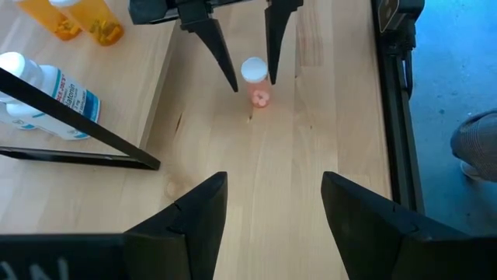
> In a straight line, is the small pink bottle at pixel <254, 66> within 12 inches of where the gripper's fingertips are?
Yes.
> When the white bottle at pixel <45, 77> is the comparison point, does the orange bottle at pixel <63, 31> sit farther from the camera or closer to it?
Farther.
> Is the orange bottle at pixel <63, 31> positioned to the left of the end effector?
Yes.
